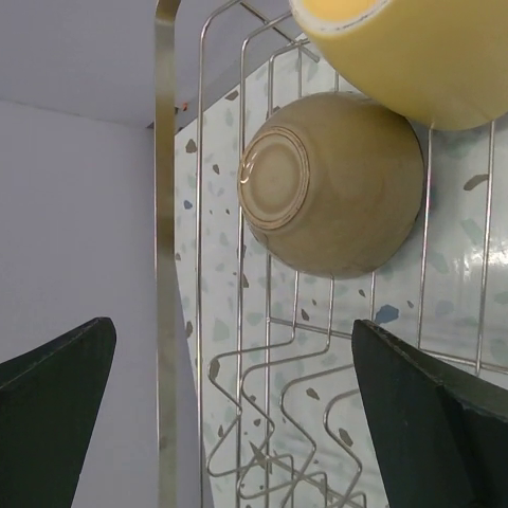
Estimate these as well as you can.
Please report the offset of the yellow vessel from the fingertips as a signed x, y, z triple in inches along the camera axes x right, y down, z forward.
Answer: (2.7, -3.5, -0.8)
